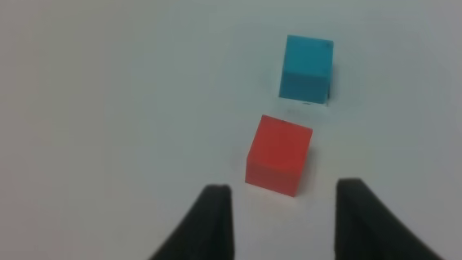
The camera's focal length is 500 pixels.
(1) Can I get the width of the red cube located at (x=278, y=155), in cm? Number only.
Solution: 4.2
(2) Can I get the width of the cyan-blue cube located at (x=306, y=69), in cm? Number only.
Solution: 4.2
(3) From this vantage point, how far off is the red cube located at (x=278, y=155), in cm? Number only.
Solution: 36.3
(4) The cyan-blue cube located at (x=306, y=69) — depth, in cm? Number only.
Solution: 41.0
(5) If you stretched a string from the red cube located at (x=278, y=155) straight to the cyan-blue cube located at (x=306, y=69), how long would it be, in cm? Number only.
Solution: 8.3
